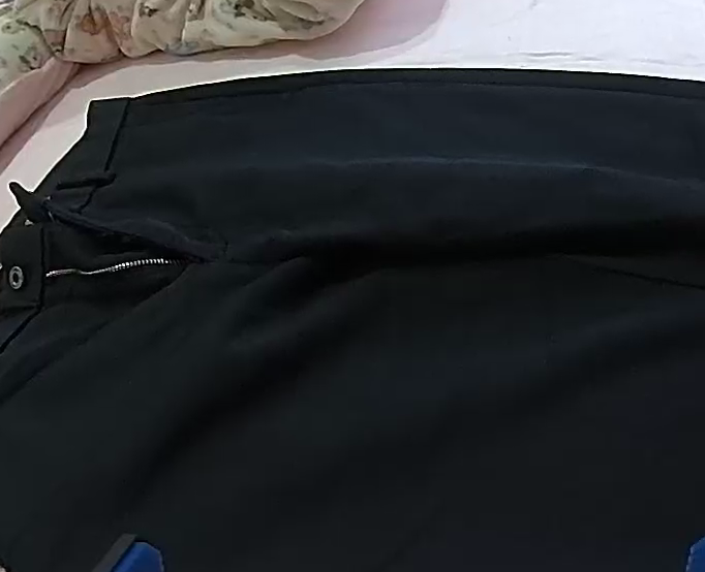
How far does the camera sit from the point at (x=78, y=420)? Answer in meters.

About 0.308 m.

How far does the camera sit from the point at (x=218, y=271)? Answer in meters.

About 0.356 m.

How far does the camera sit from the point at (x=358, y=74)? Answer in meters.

About 0.505 m.

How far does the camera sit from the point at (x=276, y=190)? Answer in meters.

About 0.384 m.

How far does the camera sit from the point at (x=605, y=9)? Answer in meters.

About 0.572 m.

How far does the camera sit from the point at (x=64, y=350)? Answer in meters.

About 0.348 m.

